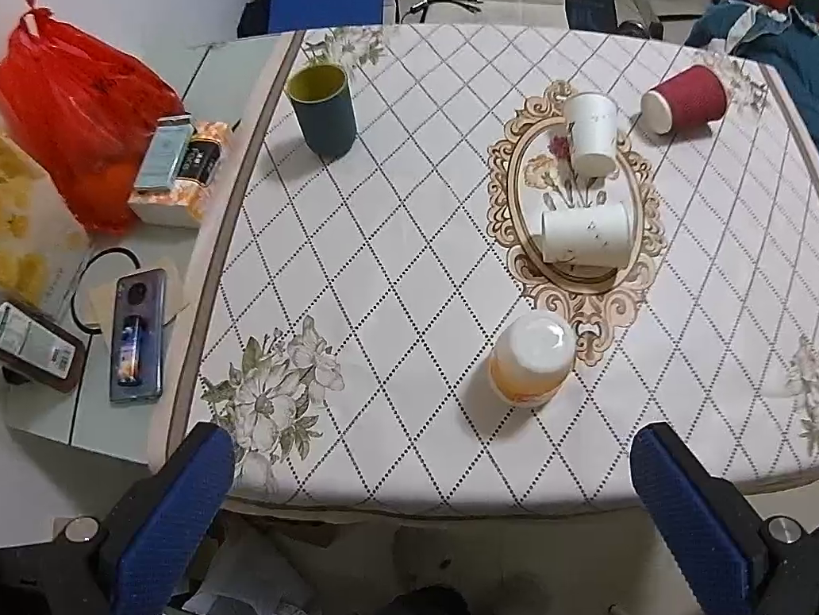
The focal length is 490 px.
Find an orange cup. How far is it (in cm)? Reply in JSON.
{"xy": [532, 361], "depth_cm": 37.8}
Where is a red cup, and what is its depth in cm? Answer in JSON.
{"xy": [685, 98], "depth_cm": 54.6}
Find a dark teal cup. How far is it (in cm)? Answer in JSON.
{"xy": [321, 108], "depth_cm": 51.0}
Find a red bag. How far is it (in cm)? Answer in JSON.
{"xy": [70, 94], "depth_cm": 44.6}
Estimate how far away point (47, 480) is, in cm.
52.4
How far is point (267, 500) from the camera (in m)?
0.432
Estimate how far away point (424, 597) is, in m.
0.784
